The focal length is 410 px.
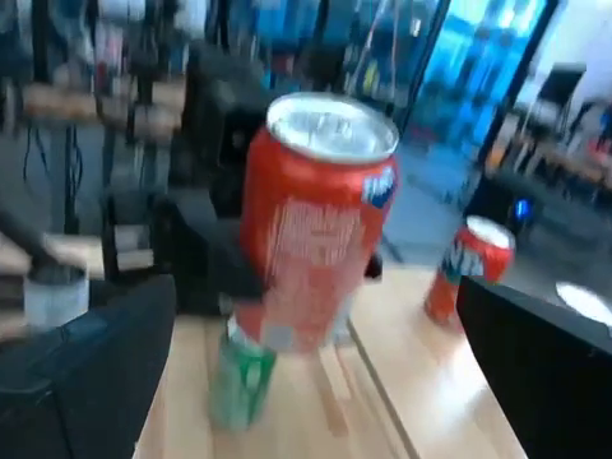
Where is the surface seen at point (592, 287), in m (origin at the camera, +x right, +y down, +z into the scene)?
(2.168, 0.439, 3.214)

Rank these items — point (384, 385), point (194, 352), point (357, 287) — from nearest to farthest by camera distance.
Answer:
point (357, 287), point (384, 385), point (194, 352)

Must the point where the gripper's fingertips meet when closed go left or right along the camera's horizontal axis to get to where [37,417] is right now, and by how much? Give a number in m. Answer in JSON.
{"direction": "left", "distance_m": 0.042}

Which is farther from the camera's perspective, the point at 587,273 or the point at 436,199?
the point at 436,199

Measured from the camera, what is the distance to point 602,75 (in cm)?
385.0

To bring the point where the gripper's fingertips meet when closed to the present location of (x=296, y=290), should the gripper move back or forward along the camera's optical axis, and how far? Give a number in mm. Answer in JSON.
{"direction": "forward", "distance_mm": 73}

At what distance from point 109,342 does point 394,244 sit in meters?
3.136

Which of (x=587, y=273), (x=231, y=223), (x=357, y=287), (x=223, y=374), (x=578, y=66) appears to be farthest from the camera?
(x=578, y=66)

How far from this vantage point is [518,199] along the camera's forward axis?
3.417 metres

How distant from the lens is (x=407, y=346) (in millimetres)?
456

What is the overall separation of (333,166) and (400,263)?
2801 mm

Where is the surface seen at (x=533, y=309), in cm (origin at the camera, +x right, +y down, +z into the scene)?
(4.5, 1.6, 8.5)

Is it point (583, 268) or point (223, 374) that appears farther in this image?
point (583, 268)

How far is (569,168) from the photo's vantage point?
3.168 m

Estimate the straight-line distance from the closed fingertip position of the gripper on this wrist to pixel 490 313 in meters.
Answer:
0.039

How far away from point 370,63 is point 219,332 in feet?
14.638

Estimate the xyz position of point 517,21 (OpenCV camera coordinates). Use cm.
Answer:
(230.1, -227.9, 456.3)

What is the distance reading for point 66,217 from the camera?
1.571 meters

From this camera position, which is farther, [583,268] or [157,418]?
[583,268]

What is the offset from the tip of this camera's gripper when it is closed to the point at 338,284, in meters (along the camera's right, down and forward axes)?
(0.008, 0.007, 0.074)

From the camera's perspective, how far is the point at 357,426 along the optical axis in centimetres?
52.4

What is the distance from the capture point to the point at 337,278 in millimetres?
180

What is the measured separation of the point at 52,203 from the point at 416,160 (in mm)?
4351

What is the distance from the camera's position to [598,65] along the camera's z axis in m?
3.899

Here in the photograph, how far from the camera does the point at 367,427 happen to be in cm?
52.6

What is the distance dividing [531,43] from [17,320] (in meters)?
5.325

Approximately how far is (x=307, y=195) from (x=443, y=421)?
0.308 metres
